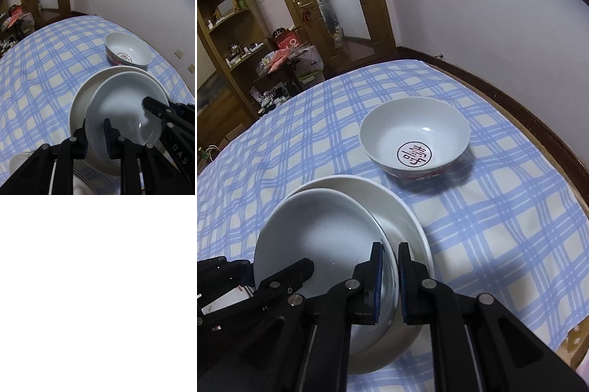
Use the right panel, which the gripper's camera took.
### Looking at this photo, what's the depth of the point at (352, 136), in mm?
255 millimeters

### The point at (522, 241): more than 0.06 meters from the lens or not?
yes

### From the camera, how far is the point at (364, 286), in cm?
7.7 centimeters

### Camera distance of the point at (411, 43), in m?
1.403 meters

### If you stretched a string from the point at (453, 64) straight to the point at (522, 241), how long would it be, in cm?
147.6 centimeters

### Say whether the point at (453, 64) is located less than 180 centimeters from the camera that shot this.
yes

